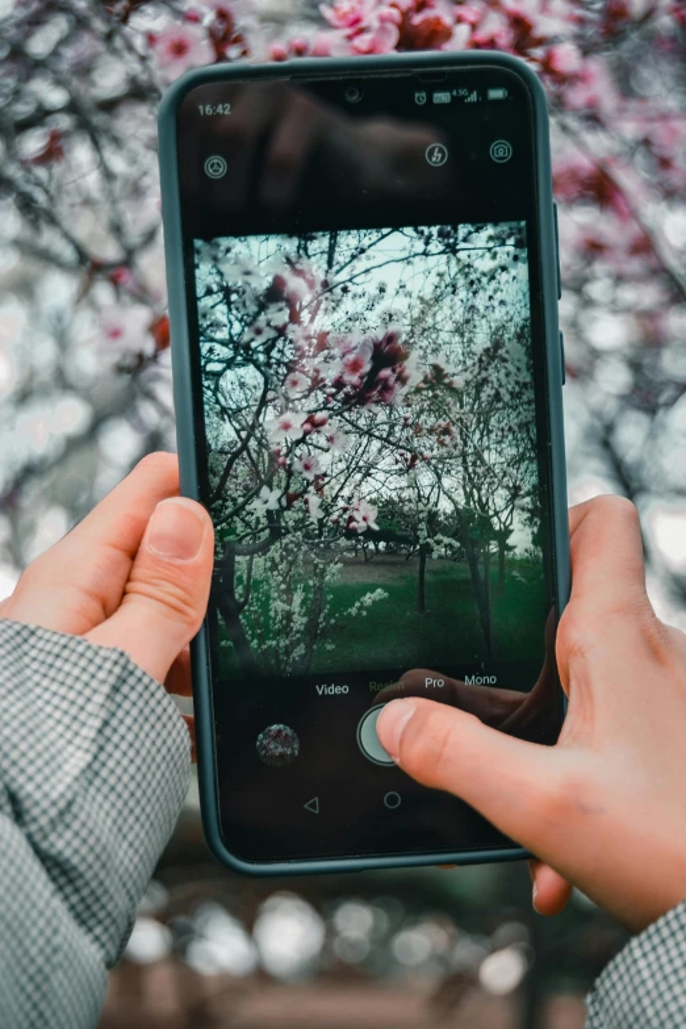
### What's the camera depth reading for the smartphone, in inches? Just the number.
9.8

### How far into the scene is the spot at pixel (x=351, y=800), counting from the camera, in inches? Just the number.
9.7

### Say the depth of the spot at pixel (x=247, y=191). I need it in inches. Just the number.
9.5

